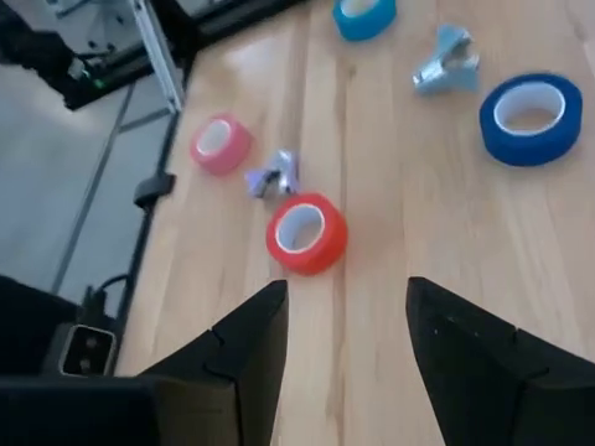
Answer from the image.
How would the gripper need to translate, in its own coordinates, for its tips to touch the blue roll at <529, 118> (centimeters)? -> 14.2 cm to the right, 2.8 cm up and 18.8 cm forward.
